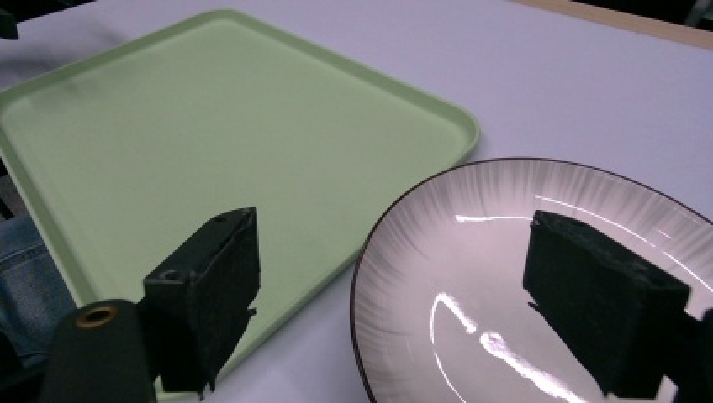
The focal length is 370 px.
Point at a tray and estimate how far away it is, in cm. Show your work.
Pixel: (211, 133)
Edge pixels: (63, 279), (318, 47)
Span in pixels = sqrt((318 - 63)^2 + (279 - 47)^2) = 345 px
Actual span ≈ 27.9 cm
Distance = focal length * actual span / span in pixels = 370 * 27.9 / 345 = 29.9 cm
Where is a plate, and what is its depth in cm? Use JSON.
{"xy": [505, 277], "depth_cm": 19.4}
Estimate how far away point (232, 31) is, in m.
0.420
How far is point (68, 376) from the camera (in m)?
0.048
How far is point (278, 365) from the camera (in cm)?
17.7
